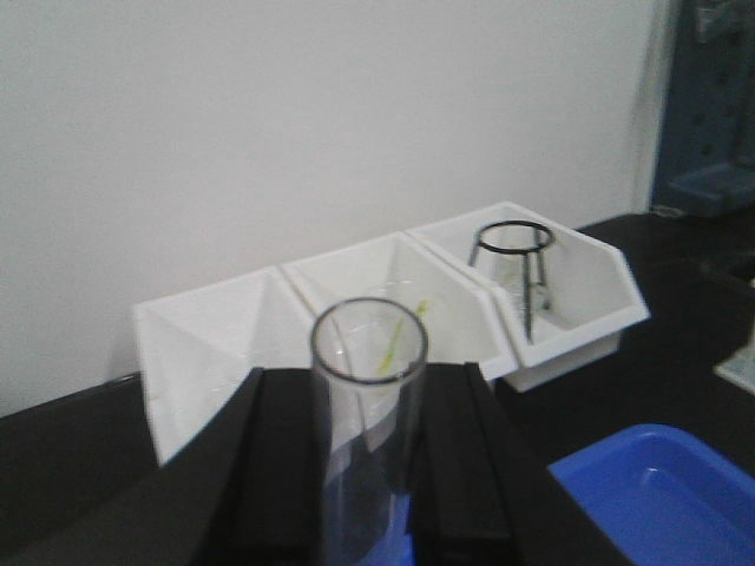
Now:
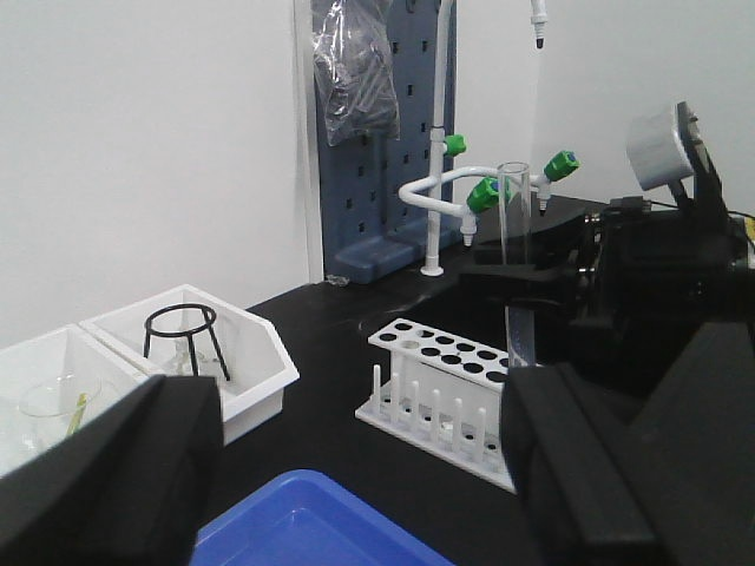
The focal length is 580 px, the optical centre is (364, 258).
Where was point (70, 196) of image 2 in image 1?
[405, 100]
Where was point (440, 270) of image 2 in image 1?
out of view
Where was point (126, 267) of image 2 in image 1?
[447, 178]
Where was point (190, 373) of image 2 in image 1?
[518, 295]
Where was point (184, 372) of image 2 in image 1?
[512, 292]
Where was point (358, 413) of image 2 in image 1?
[720, 370]
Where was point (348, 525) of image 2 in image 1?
[730, 505]
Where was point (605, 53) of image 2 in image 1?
out of view
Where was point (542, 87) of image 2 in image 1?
out of view
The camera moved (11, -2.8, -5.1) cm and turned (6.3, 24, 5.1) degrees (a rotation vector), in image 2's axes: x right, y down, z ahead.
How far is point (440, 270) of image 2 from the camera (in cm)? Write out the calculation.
Match in image 1: out of view, so can't triangulate
Depth ~ 114.0 cm
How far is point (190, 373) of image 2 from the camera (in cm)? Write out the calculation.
Match in image 1: (518, 295)
Lens distortion: small
Corrected for the turn = (518, 295) rotated by (-6.3, -24, -5.1) degrees = (277, 356)
Parallax in x = 277 - 190 = 87 px
Pixels from centre = 277 - 364 = -87 px
Depth = (focal length * move right - pixels from centre * move ahead) / parallax = (580 * 11 - (-87) * (-5.1)) / 87 = (6380 - 443.7) / 87 = 5936.3 / 87 = 68.2 cm
